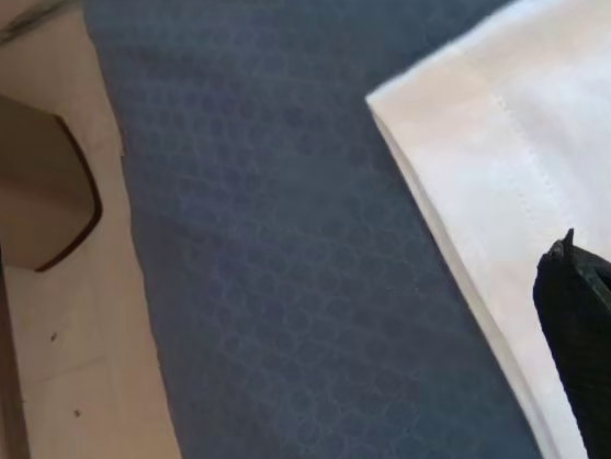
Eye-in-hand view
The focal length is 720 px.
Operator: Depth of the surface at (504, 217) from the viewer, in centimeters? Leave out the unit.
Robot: 17.7
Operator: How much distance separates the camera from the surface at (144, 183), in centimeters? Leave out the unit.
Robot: 24.2
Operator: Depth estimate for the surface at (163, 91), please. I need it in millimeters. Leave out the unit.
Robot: 233
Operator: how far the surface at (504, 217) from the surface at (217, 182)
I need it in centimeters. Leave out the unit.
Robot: 8.5
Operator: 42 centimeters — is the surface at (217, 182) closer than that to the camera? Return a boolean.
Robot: true
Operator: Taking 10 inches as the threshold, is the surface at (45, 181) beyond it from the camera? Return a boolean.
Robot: true
